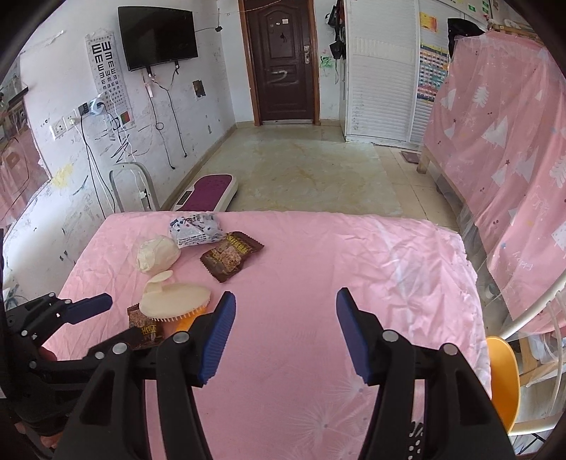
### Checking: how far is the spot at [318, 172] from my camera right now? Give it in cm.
176.0 cm

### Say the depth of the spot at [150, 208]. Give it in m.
1.317 m

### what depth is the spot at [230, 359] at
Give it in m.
0.160 m

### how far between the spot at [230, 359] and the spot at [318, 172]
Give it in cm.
177.1 cm

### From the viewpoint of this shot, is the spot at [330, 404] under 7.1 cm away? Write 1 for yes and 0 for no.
0

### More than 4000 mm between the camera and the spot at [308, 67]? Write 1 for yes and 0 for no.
0

